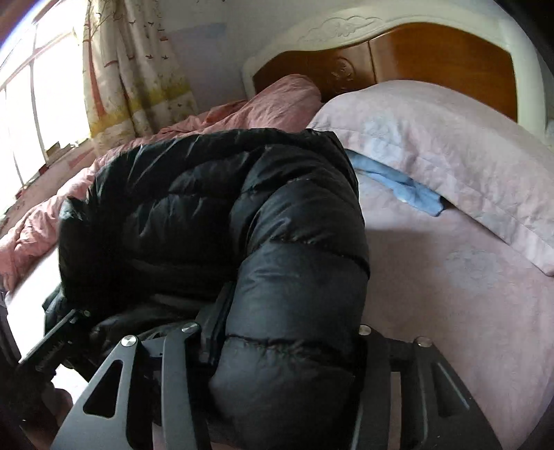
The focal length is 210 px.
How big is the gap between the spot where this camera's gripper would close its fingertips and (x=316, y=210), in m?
0.059

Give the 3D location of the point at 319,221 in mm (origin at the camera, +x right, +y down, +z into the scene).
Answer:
(19, -6, 95)

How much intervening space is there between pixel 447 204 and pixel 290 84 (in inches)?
21.34

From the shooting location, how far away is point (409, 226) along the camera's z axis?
25.3cm

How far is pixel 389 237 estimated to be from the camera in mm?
250

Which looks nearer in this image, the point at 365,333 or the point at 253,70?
the point at 365,333

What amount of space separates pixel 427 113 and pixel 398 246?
20.7 centimetres

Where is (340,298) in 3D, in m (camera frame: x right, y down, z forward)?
(0.025, 0.025, 0.080)

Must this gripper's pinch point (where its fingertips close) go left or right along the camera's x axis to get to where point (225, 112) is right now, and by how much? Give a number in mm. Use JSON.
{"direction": "left", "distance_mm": 180}

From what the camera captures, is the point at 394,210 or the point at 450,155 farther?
the point at 394,210

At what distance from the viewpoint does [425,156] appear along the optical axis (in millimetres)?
235

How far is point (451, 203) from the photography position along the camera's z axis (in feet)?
0.849

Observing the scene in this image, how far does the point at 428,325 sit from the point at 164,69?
1.316 meters

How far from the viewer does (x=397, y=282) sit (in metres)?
0.195

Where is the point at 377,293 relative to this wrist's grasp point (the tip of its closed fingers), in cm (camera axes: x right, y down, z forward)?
(10.1, 2.3, 6.5)

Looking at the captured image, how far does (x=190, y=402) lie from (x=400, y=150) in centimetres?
35.0

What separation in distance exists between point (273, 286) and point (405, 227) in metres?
0.248

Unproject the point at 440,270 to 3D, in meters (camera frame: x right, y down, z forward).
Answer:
(0.180, 0.039, 0.181)

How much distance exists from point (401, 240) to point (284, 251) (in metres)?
0.215

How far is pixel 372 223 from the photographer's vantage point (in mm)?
280

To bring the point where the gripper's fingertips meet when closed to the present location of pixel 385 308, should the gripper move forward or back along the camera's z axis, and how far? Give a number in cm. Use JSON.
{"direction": "forward", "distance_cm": 4.8}

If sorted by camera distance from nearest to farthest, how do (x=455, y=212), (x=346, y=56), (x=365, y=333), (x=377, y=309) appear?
(x=365, y=333) → (x=377, y=309) → (x=455, y=212) → (x=346, y=56)

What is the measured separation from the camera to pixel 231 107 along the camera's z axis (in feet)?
2.230

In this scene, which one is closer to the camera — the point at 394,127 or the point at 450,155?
the point at 450,155

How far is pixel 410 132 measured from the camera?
23.9cm

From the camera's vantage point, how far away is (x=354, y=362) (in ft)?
0.217

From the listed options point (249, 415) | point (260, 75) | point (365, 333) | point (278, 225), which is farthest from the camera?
point (260, 75)
